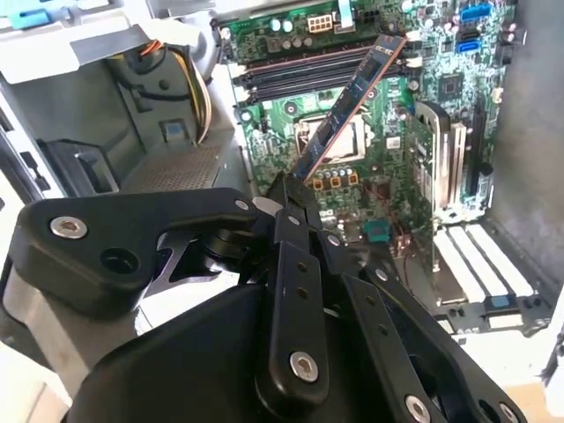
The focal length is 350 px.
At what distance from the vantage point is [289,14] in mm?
288

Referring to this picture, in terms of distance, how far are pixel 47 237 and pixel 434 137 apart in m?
0.27

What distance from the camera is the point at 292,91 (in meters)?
0.32

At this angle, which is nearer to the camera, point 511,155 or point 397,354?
point 397,354

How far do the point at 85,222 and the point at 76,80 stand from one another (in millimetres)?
236

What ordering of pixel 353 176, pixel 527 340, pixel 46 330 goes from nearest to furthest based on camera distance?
pixel 46 330 → pixel 527 340 → pixel 353 176

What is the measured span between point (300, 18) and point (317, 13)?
1.4 cm

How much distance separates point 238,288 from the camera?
8.4cm

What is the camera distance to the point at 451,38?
29.7 cm

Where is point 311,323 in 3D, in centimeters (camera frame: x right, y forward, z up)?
(0.6, 7.3, -2.4)

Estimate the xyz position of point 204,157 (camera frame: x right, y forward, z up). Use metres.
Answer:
(-0.066, 0.299, 0.046)

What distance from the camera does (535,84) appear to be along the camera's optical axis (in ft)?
0.91

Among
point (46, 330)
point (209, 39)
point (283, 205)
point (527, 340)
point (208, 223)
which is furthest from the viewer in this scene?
point (209, 39)

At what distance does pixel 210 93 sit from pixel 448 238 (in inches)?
11.69

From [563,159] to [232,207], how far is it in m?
0.28

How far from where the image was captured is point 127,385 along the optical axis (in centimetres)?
5.3

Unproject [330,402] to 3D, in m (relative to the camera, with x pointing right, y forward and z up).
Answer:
(0.009, 0.065, -0.036)

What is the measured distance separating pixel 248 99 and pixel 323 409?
0.29 meters

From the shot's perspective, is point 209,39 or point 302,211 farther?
point 209,39

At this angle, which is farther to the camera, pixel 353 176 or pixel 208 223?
pixel 353 176

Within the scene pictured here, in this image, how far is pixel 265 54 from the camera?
0.997ft

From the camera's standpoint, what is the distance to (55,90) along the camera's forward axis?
0.23m

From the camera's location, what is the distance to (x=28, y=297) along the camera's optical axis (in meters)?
0.07
